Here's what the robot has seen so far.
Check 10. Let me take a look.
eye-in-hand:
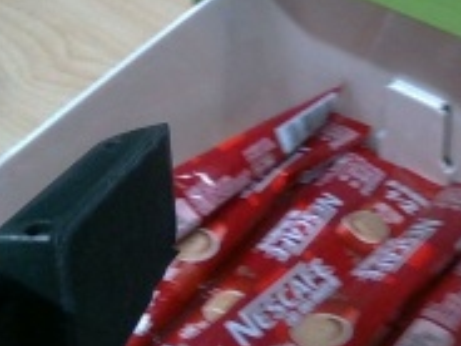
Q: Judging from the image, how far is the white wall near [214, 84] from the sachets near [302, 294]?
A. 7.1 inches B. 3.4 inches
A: B
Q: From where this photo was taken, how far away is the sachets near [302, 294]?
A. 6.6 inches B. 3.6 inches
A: A
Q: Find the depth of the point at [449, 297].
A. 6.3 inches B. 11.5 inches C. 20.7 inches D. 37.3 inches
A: A
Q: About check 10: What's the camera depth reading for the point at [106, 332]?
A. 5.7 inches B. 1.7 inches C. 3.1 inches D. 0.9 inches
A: C
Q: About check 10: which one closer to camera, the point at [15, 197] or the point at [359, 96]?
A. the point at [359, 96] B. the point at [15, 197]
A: B
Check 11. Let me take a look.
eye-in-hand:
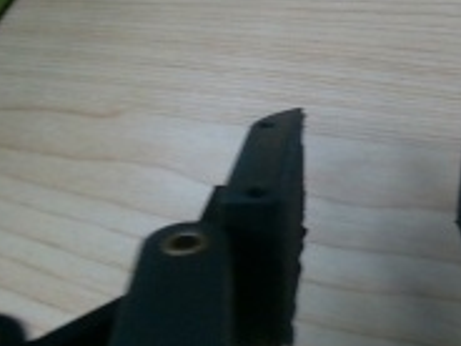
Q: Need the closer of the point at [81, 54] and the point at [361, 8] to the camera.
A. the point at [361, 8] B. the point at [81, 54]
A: A
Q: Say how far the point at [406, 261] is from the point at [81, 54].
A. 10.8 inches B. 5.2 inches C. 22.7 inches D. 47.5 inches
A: B
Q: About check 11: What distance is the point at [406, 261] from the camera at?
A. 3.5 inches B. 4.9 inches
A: B
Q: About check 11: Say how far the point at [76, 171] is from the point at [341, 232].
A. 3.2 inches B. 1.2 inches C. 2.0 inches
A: A
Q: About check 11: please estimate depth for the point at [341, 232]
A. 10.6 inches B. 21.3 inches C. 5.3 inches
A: C
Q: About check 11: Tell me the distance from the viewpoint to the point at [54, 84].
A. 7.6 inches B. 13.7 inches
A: A
